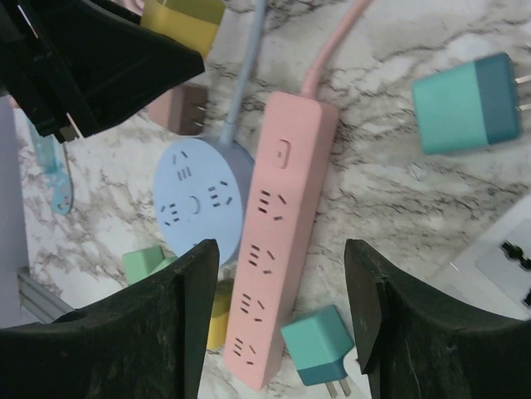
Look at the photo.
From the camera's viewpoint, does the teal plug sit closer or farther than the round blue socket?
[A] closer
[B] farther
[A]

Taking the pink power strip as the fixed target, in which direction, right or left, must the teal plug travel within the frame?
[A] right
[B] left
[B]

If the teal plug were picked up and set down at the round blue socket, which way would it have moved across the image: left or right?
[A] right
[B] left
[B]

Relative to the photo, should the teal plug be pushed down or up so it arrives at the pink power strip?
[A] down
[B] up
[A]

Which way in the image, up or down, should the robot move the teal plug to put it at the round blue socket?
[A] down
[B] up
[A]

